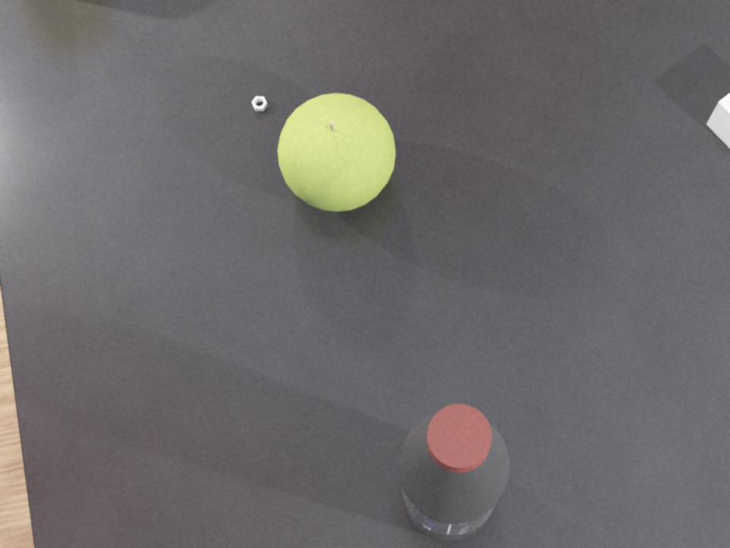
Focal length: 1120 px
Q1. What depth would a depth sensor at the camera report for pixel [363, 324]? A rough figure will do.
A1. 78 cm

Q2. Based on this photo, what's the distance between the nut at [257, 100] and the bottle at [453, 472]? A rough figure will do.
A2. 39 cm

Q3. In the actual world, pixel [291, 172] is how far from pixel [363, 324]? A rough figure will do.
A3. 12 cm

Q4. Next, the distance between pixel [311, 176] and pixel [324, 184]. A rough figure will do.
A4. 1 cm

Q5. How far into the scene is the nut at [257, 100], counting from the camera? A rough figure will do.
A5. 84 cm

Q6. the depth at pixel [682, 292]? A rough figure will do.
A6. 78 cm

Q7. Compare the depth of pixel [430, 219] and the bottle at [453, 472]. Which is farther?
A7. pixel [430, 219]

